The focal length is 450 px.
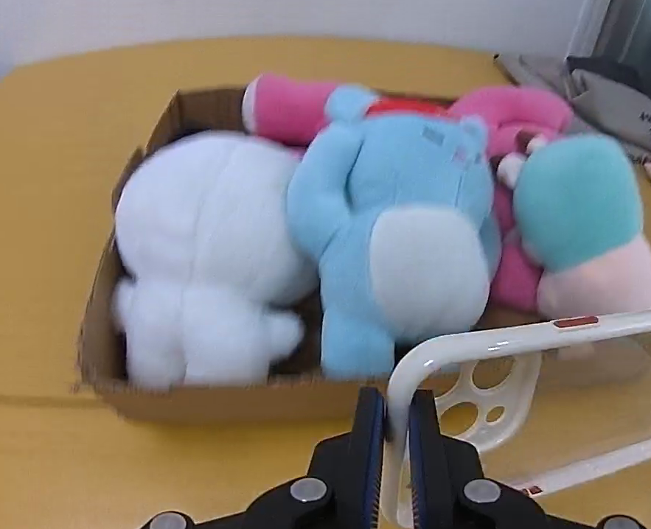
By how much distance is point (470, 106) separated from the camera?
0.438 metres

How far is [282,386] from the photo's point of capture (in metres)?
0.247

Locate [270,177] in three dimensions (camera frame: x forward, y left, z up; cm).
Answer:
(28.4, 3.6, 5.5)

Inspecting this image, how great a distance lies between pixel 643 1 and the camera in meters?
0.725

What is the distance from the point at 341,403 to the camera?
27.8cm

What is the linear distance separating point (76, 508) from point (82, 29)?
3.013 ft

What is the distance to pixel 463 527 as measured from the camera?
0.067 metres

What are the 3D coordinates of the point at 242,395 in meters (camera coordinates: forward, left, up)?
(0.252, 0.050, -0.075)

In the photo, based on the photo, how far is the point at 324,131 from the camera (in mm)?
286

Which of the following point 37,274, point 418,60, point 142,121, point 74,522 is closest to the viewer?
point 74,522

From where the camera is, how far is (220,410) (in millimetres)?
268

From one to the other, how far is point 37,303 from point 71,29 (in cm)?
72.0

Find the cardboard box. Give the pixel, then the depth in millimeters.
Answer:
(217, 401), 257 millimeters

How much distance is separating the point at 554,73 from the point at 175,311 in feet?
2.705

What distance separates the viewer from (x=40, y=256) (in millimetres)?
417

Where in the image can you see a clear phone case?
(579,398)

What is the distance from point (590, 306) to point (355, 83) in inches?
21.57

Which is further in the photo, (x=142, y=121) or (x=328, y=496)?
(x=142, y=121)

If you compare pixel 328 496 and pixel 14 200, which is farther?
pixel 14 200
